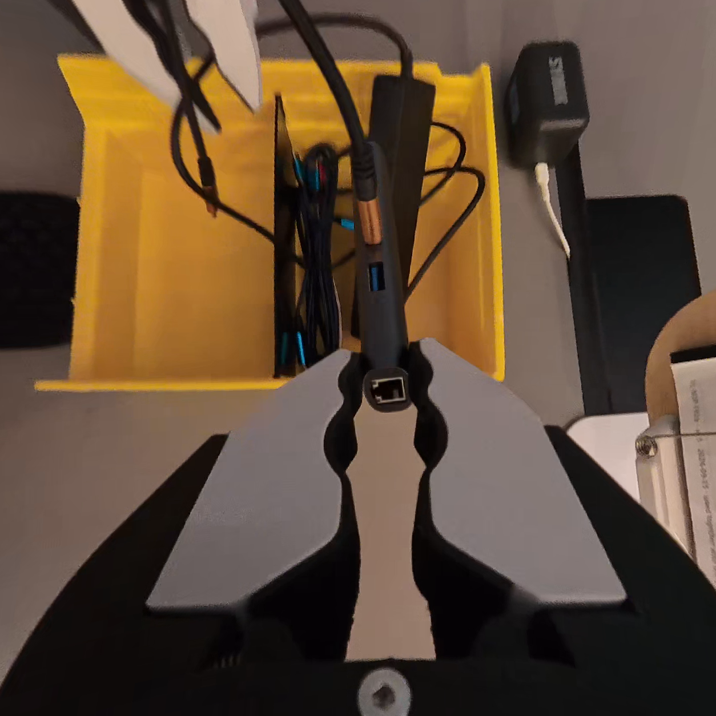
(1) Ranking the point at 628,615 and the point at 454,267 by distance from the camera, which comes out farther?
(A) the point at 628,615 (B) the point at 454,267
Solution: B
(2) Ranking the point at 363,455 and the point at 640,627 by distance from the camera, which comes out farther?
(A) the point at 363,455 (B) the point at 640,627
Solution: A
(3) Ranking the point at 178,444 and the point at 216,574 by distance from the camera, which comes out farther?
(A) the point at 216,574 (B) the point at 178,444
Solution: B
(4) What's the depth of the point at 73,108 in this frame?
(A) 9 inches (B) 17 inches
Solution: B
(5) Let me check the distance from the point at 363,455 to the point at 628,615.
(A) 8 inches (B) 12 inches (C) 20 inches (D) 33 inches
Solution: B
